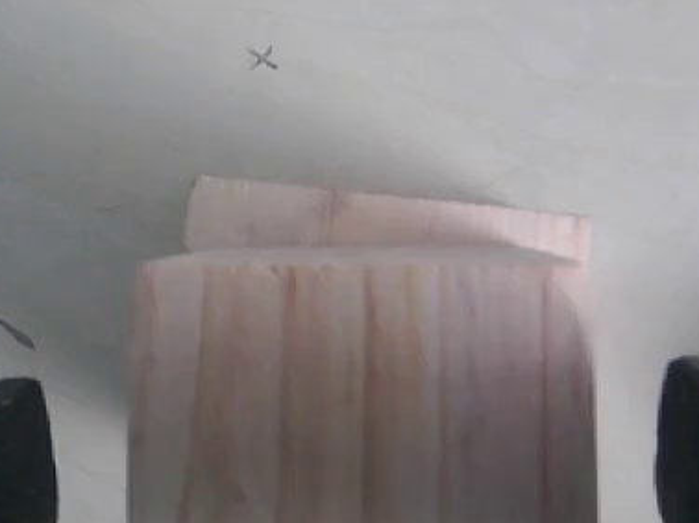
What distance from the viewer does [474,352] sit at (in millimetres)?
117

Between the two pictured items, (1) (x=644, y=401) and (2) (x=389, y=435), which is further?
(1) (x=644, y=401)

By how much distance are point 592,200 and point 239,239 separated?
0.381 ft

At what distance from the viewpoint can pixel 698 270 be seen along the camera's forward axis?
25.2 cm

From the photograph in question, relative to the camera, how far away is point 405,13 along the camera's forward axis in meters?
0.254

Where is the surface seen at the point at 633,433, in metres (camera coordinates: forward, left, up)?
(0.255, -0.077, -0.046)

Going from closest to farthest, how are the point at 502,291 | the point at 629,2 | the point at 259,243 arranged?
the point at 502,291, the point at 259,243, the point at 629,2

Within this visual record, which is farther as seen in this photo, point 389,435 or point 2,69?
point 2,69

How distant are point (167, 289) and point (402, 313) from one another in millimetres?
30

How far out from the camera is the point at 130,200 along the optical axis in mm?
262

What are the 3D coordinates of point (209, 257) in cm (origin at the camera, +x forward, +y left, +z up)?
(12.8, 2.0, 0.1)

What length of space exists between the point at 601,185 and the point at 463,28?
0.058m

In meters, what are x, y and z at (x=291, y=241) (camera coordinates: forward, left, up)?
(0.178, 0.011, 0.004)

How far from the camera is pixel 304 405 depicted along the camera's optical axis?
11.8 centimetres

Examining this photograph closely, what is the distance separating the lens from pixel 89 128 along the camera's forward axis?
0.261 meters

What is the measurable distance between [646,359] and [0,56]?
0.202m

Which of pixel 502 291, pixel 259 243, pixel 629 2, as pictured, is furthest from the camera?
pixel 629 2

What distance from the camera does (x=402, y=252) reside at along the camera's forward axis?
0.147 metres

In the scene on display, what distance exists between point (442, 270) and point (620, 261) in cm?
15.0

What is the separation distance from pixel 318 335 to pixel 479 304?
2.1 cm

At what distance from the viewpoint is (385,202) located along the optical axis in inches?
6.97

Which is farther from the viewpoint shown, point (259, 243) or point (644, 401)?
point (644, 401)

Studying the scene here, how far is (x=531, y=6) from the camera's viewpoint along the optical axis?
252 mm
